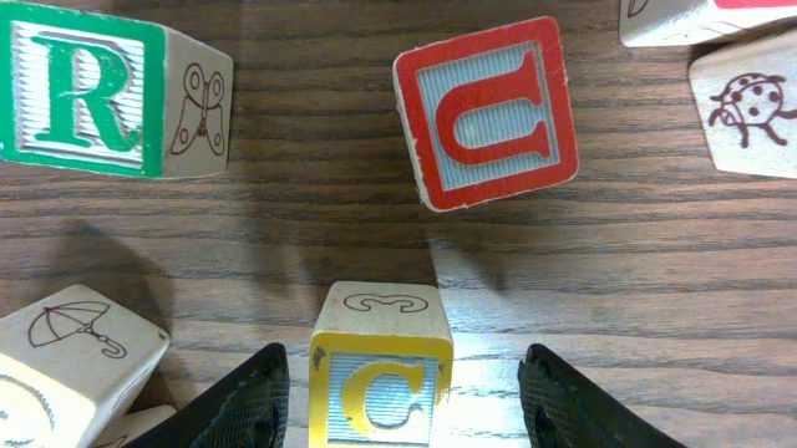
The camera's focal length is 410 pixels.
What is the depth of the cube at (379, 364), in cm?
8.4
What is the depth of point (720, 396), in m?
0.122
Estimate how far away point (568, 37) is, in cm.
9.9
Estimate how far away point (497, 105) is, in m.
0.073
